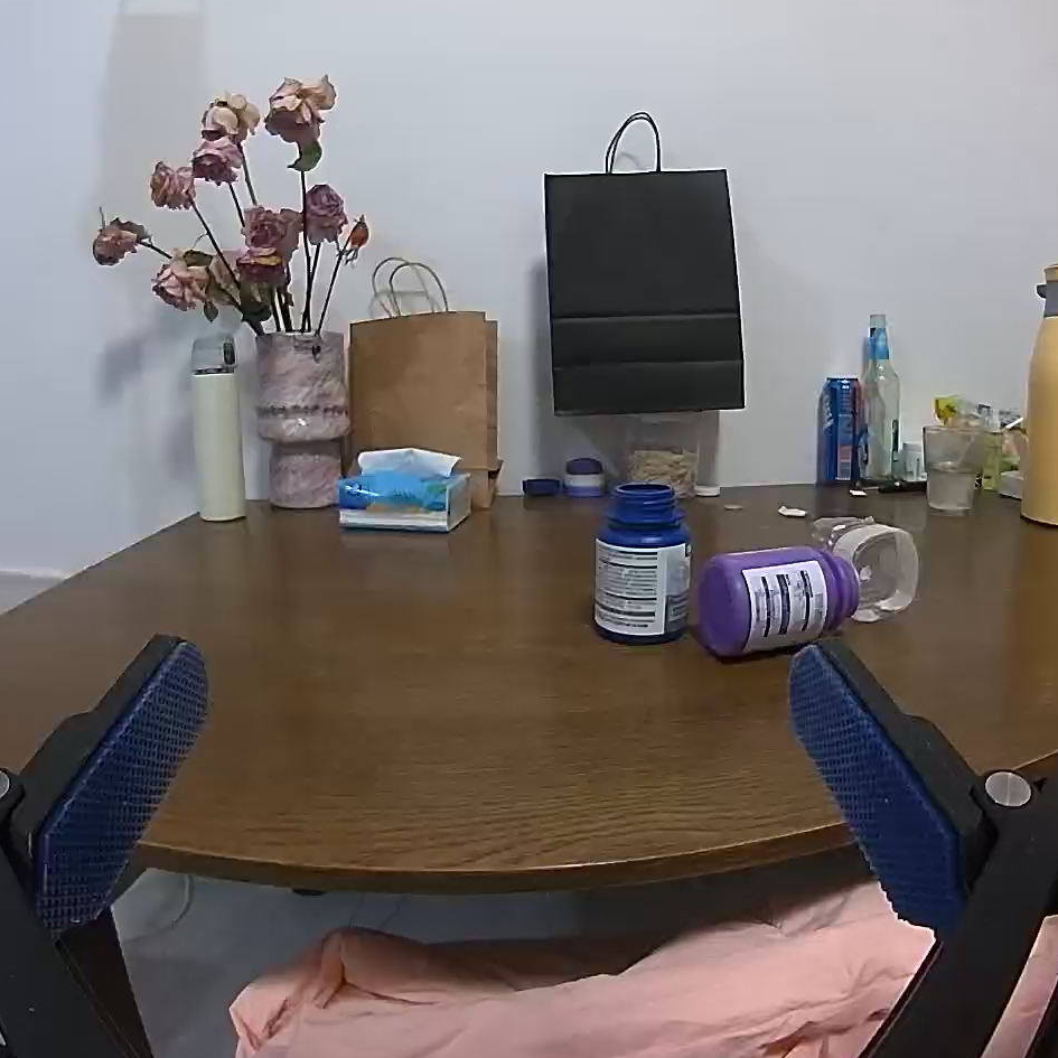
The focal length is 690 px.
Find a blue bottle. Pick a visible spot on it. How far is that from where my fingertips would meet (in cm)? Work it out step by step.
Where the fingertips would meet: at (494, 621), depth ≈ 13.1 cm
Blue bottle: at (643, 565), depth ≈ 42.1 cm
Ahead = object depth − fingertip depth = 42.1 − 13.1 = 29.0 cm
Right of the fingertips ≈ 9.2 cm
Down from the fingertips ≈ 4.3 cm
Distance = √(ahead² + right² + down²) = √(29.0² + 9.2² + 4.3²) = 30.7 cm
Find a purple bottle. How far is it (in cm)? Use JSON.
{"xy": [776, 599], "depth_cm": 37.8}
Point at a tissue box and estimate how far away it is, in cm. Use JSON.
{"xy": [403, 493], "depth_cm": 76.9}
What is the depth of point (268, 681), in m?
0.382
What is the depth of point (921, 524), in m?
0.700
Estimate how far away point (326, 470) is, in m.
0.924
